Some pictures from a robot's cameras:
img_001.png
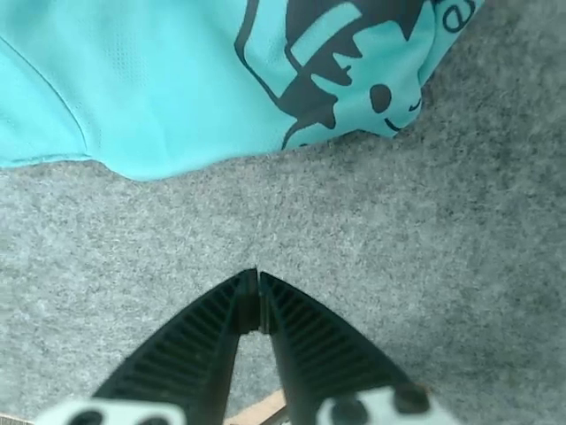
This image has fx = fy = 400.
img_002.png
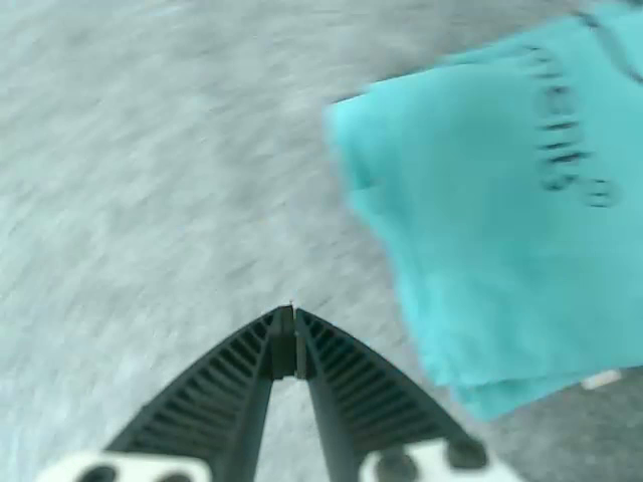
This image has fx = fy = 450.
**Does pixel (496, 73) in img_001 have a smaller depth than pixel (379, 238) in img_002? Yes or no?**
Yes.

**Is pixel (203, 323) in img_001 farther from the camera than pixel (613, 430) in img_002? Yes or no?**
No.

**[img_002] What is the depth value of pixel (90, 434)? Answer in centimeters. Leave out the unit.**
24.4

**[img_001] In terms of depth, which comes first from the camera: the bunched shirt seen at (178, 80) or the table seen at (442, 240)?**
bunched shirt

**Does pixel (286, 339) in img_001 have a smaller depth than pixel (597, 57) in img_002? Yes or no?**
Yes.

